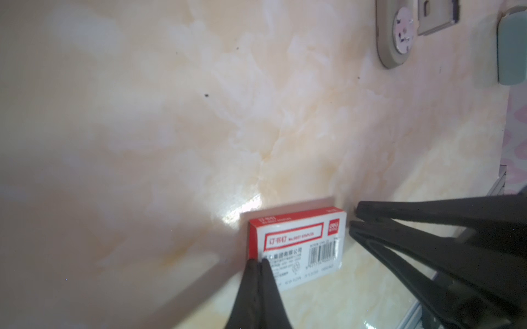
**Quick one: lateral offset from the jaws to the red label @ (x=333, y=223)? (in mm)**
right by 51 millimeters

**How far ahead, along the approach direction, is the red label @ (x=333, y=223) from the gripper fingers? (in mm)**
28 millimeters

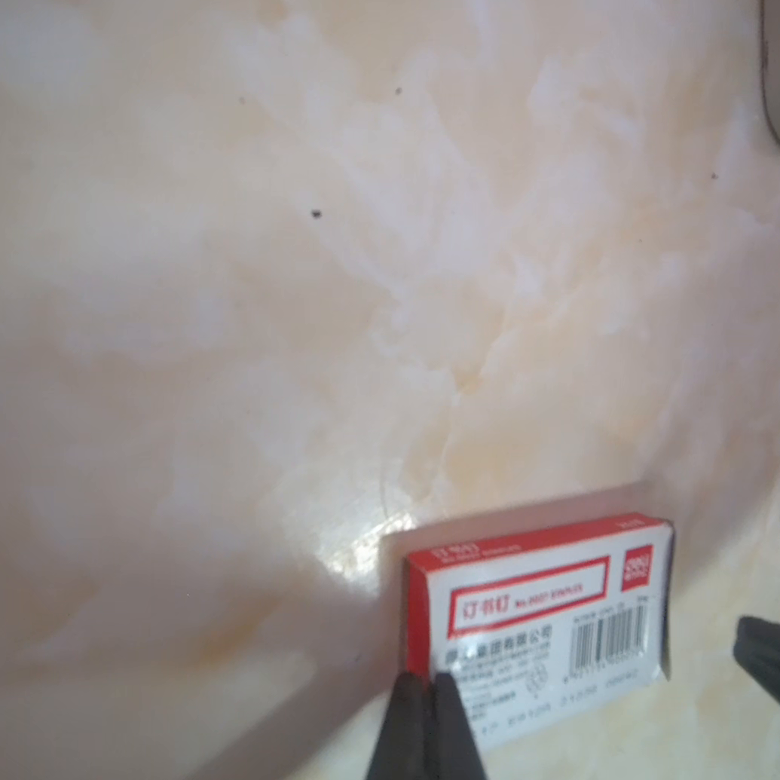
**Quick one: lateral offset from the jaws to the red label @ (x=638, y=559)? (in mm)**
right by 53 millimeters

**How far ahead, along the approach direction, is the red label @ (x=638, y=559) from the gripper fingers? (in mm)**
31 millimeters

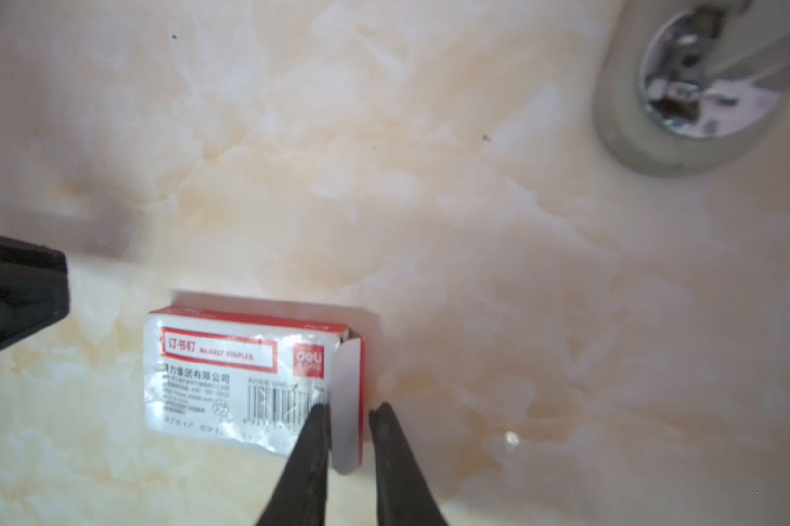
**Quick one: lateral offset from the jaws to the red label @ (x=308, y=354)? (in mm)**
left by 11 millimeters

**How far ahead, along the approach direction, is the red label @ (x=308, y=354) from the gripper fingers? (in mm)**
8 millimeters

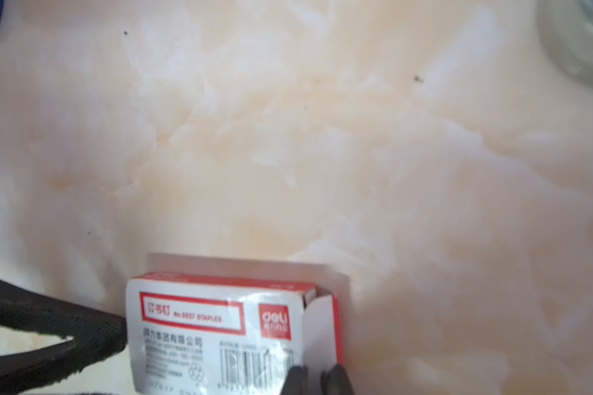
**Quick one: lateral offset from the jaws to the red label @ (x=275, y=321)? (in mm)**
left by 10 millimeters

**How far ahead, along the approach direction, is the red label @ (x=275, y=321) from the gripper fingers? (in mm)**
11 millimeters

